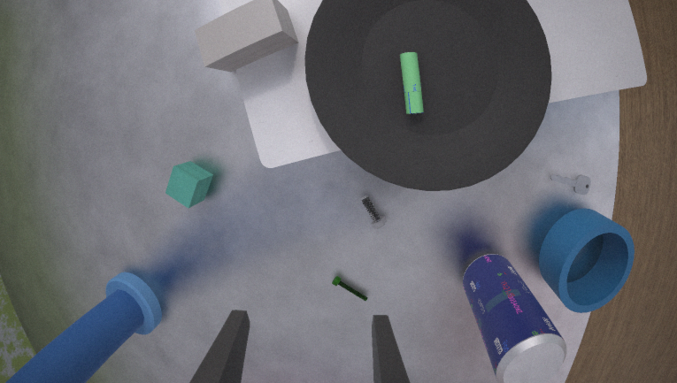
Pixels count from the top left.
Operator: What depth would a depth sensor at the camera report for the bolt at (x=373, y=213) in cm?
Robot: 28.6
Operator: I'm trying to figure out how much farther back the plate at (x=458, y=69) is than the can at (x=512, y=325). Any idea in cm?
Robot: 6.4
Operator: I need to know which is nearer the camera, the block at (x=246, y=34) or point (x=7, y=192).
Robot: block at (x=246, y=34)
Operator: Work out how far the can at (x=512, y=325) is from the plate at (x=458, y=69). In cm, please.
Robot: 20.3
